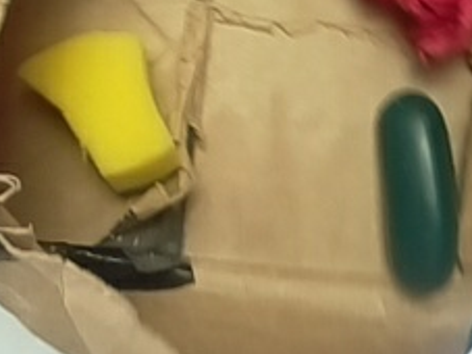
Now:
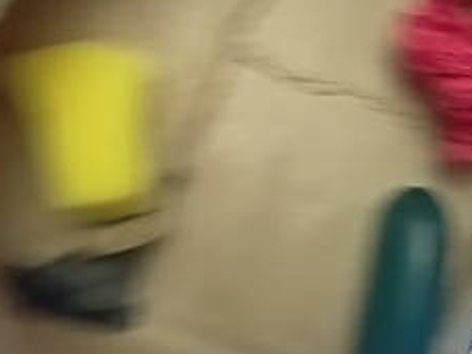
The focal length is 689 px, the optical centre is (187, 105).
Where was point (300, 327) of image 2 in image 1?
[338, 241]
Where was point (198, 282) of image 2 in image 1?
[237, 225]
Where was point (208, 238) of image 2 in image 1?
[236, 184]
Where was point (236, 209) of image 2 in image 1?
[252, 152]
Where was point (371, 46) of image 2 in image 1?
out of view
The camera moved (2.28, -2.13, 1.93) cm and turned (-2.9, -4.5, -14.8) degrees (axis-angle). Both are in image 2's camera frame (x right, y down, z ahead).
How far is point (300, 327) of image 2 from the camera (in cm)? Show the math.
Same point in image 1: (338, 241)
Lens distortion: small
Corrected for the turn = (338, 241) rotated by (2.9, 4.5, 14.8) degrees = (357, 249)
Parallax in y = 249 - 327 = -78 px
Pixels from centre = 249 - 105 = 144 px
Depth = (focal length * move down - pixels from centre * move ahead) / parallax = (689 * (-2.13) - 144 * 1.93) / (-78) = (-1467.57 - 277.92) / (-78) = -1745.49 / (-78) = 22.4 cm
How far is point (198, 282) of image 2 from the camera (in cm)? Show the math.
Same point in image 1: (237, 225)
Lens distortion: small
Corrected for the turn = (237, 225) rotated by (2.9, 4.5, 14.8) degrees = (263, 206)
Parallax in y = 206 - 282 = -76 px
Pixels from centre = 206 - 105 = 101 px
Depth = (focal length * move down - pixels from centre * move ahead) / parallax = (689 * (-2.13) - 101 * 1.93) / (-76) = (-1467.57 - 194.93) / (-76) = -1662.5 / (-76) = 21.9 cm
